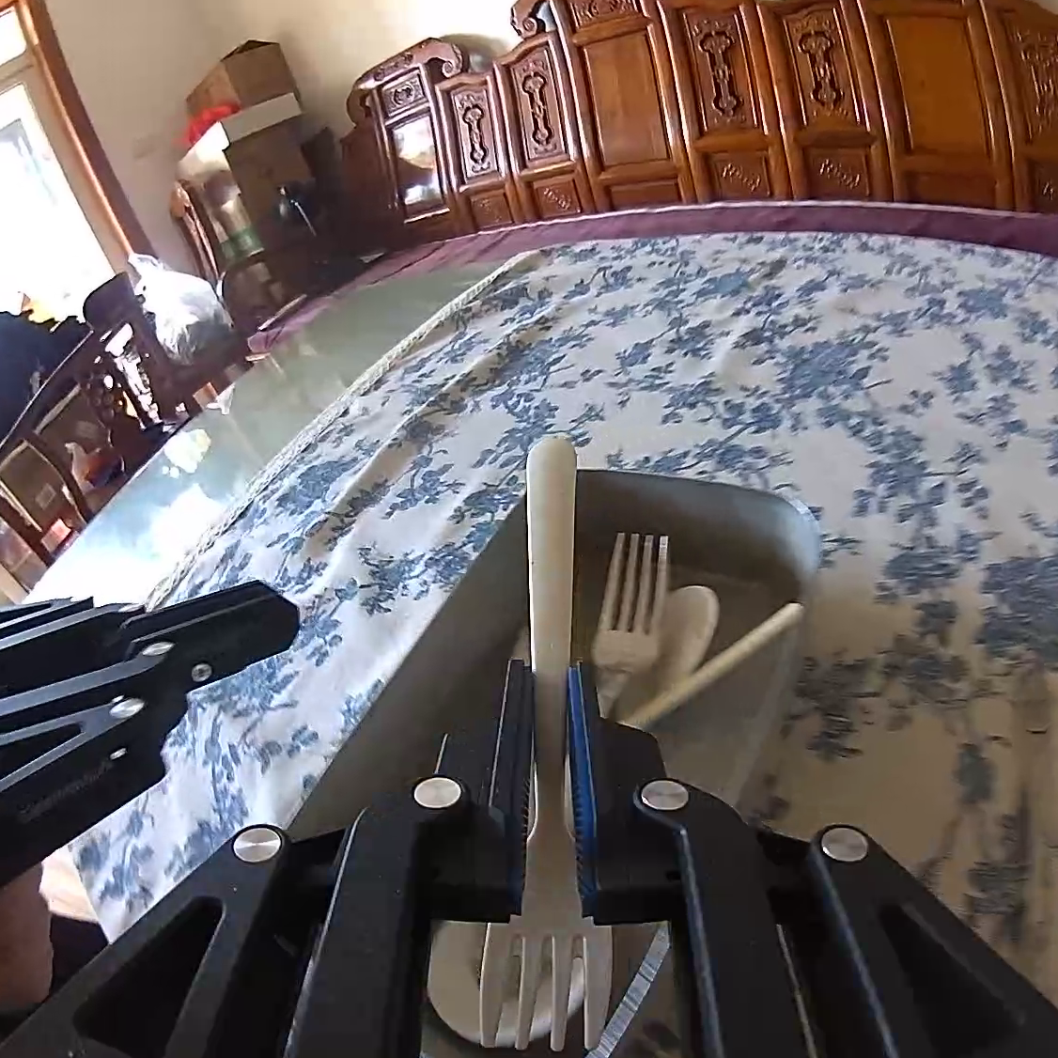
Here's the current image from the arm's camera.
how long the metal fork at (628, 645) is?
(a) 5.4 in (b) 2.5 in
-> b
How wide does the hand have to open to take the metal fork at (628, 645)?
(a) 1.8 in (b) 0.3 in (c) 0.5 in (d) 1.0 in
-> d
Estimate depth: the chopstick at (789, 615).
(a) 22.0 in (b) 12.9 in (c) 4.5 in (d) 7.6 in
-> d
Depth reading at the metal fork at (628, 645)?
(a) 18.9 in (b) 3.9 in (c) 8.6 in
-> c
